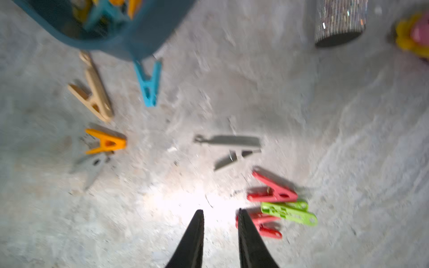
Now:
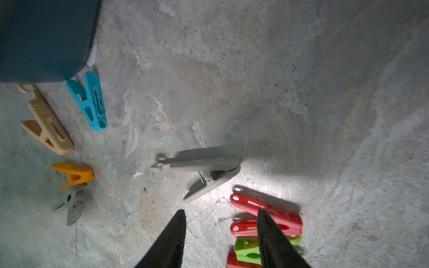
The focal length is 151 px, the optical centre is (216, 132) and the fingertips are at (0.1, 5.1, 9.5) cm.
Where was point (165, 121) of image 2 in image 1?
[209, 111]
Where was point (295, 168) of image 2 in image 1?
[293, 157]
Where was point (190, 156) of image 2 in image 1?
[223, 140]
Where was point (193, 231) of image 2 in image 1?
[211, 201]
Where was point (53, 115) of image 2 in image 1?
[101, 86]
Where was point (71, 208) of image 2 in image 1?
[95, 172]
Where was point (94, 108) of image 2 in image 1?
[154, 89]
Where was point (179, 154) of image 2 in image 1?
[215, 137]
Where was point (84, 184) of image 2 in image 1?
[112, 152]
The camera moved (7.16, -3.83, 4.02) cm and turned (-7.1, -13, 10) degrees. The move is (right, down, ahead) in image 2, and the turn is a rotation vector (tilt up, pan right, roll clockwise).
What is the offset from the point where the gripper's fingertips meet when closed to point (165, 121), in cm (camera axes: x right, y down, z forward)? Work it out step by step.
Match in image 1: (209, 111)
Lens distortion: small
Corrected for the turn = (209, 111) rotated by (7.1, 13, -10) degrees = (238, 90)
Shift in x = 238 - 165 = 73 px
Pixels from centre = 238 - 216 = 22 px
Depth = (focal length * move right - pixels from centre * move ahead) / shift = (151 * 7.16 - 22 * 4.02) / 73 = (1081.16 - 88.44) / 73 = 992.72 / 73 = 13.6 cm
Right of the camera = (x - centre x) * depth / focal length = (165 - 216) * 13.6 / 151 = -4.6 cm
Down from the camera = (y - centre y) * depth / focal length = (121 - 132) * 13.6 / 151 = -1.0 cm
Offset = (right, down, depth) - fingertips = (-4.6, -1.0, 13.6) - (0.1, 5.1, 9.5) = (-4.7, -6.1, 4.1) cm
Would the fingertips close on that exact spot? no
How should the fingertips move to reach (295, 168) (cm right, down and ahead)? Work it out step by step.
Match in image 1: (293, 157)
Lens distortion: small
Corrected for the turn = (293, 157) rotated by (7.1, 13, -10) degrees = (344, 121)
Shift in x = 344 - 295 = 49 px
Pixels from centre = 344 - 216 = 128 px
Depth = (focal length * move right - pixels from centre * move ahead) / shift = (151 * 7.16 - 128 * 4.02) / 49 = (1081.16 - 514.56) / 49 = 566.6 / 49 = 11.6 cm
Right of the camera = (x - centre x) * depth / focal length = (295 - 216) * 11.6 / 151 = 6.1 cm
Down from the camera = (y - centre y) * depth / focal length = (168 - 132) * 11.6 / 151 = 2.8 cm
Offset = (right, down, depth) - fingertips = (6.1, 2.8, 11.6) - (0.1, 5.1, 9.5) = (6.0, -2.3, 2.1) cm
Would the fingertips close on that exact spot? no
